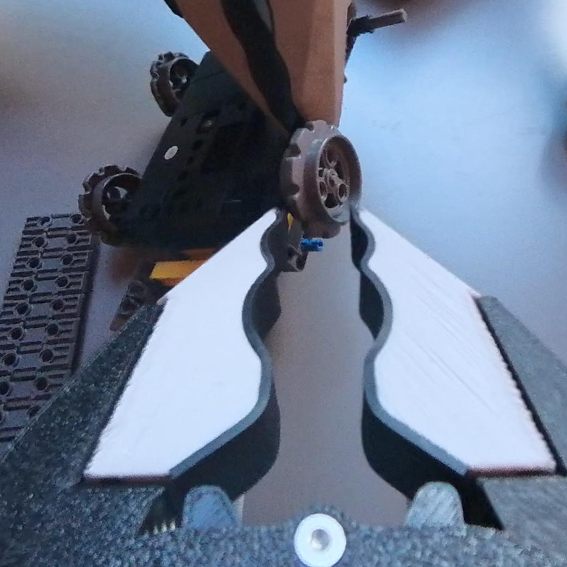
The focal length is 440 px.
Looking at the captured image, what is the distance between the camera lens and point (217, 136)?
18.6 cm

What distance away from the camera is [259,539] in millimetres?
54

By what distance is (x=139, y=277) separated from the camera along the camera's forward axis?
0.216 meters

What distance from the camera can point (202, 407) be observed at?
0.246 ft

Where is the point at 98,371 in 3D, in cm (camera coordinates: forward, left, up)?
(8.3, 3.2, -1.5)

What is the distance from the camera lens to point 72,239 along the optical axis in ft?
0.780

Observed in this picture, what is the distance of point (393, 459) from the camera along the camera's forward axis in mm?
72

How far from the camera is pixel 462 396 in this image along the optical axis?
0.073 metres

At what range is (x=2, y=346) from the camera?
21.5 centimetres

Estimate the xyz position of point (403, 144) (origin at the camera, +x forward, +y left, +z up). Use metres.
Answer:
(0.246, -0.071, 0.082)

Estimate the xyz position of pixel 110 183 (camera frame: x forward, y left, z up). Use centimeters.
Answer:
(20.9, 7.8, 4.7)

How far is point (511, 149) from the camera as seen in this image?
236 millimetres
